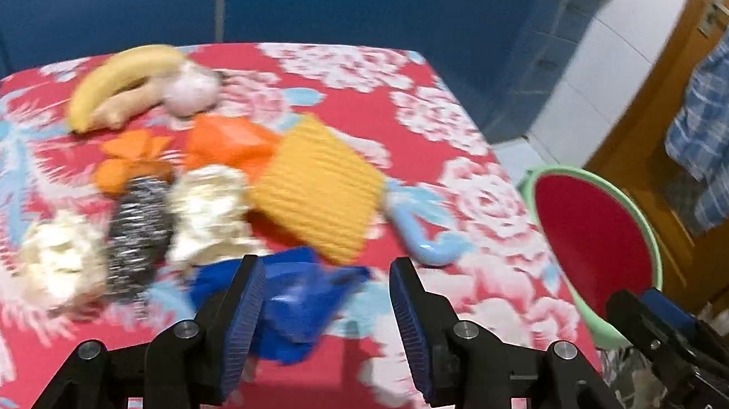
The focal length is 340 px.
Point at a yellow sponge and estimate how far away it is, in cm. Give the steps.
Location: (317, 188)
Endpoints: (274, 155), (369, 221)
Size in pixels = sqrt((369 - 274)**2 + (221 - 155)**2) = 116 px
True size ~ 7.4 cm
Distance = focal length * true size / size in pixels = 340 * 7.4 / 116 = 21.7 cm
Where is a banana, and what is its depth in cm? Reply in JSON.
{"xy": [124, 68], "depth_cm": 27.5}
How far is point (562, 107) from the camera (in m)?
1.123
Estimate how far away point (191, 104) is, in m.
0.269
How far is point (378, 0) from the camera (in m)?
0.578
